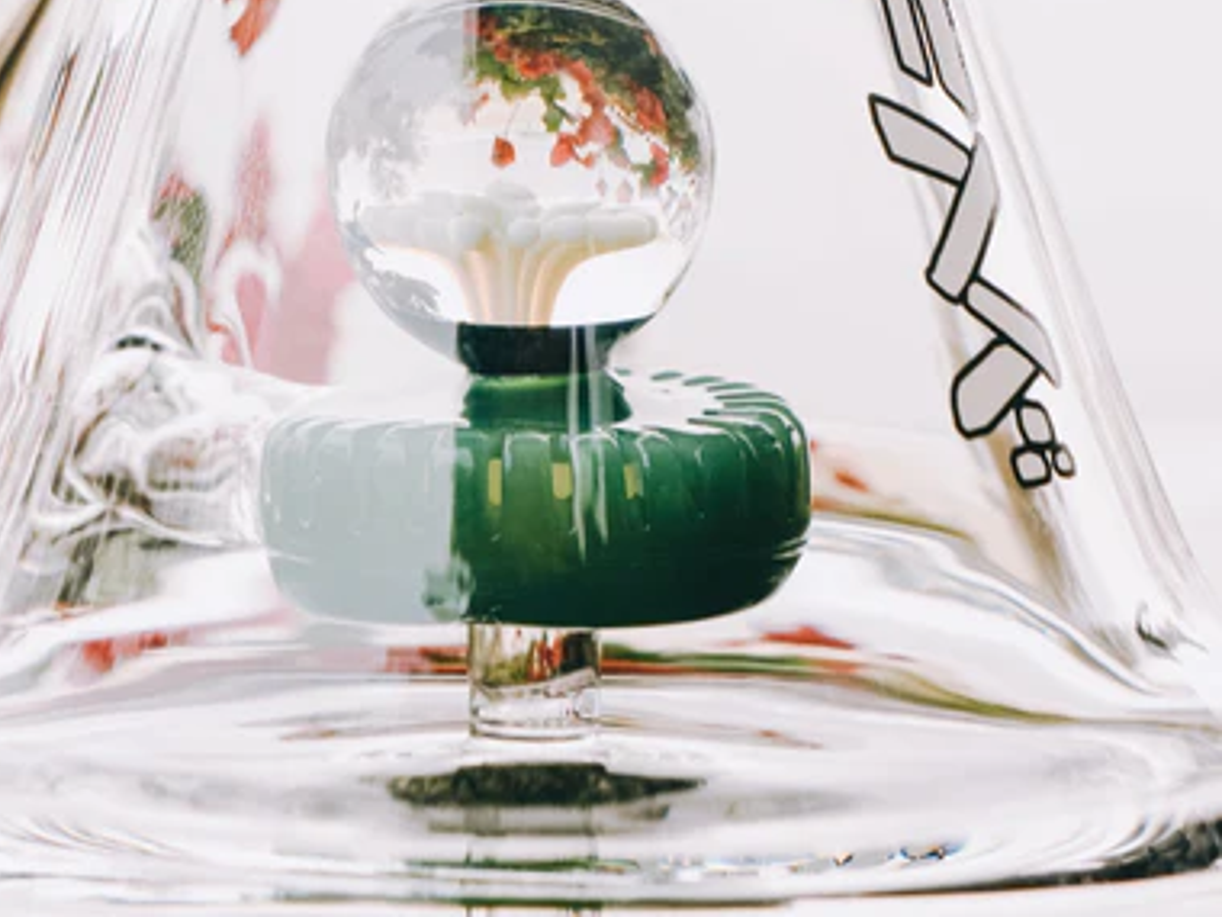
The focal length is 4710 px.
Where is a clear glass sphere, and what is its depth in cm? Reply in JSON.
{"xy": [519, 162], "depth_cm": 31.8}
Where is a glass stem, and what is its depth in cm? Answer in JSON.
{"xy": [532, 680], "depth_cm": 32.9}
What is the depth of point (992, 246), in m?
0.339
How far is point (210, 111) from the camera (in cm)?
33.5
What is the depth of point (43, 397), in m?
0.343
